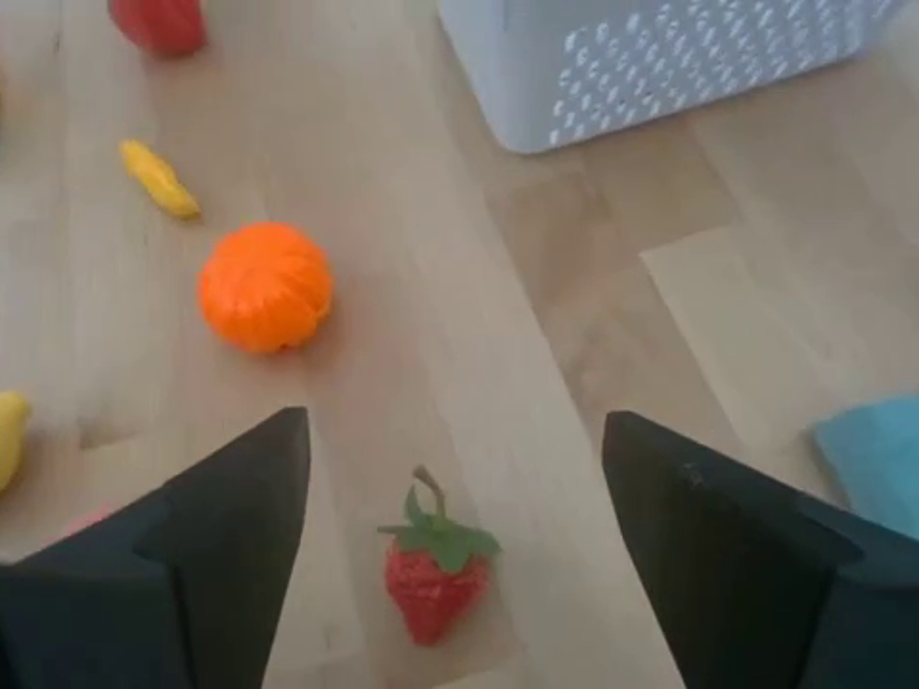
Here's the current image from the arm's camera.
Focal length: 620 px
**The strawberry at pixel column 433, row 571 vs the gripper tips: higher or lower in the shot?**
lower

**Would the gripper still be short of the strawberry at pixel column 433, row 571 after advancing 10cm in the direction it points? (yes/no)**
no

